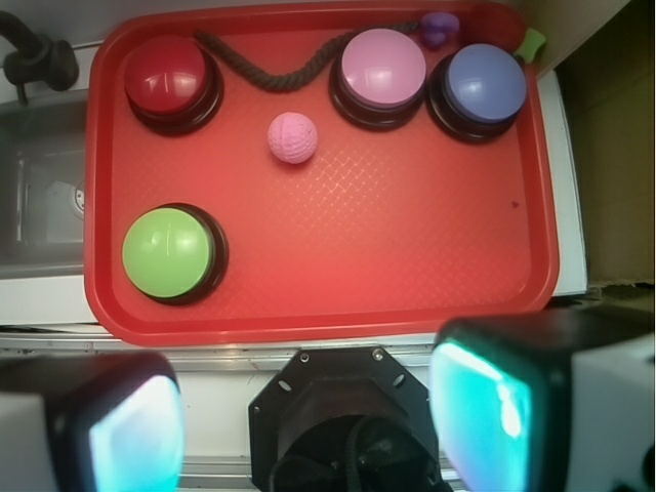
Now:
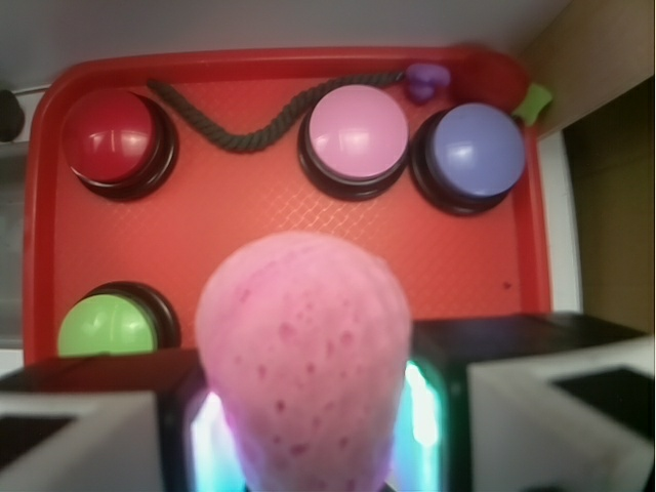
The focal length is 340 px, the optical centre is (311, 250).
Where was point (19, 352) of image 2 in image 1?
[79, 276]
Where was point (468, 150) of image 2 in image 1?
[478, 84]
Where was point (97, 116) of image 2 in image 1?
[156, 57]
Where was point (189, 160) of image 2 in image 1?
[233, 99]
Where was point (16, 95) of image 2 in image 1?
[74, 49]
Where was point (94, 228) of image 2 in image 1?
[149, 159]
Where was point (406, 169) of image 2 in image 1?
[424, 104]
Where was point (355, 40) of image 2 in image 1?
out of view
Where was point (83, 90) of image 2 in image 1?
[136, 42]
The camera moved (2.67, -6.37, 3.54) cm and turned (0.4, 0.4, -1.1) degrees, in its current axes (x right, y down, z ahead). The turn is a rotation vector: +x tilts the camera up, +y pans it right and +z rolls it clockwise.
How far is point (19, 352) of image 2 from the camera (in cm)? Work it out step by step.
Same point in image 1: (79, 276)
Lens distortion: too large to triangulate
Estimated depth ~ 25.3 cm
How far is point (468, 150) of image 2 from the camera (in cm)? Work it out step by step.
Same point in image 1: (478, 84)
Lens distortion: too large to triangulate
Estimated depth ~ 23.5 cm
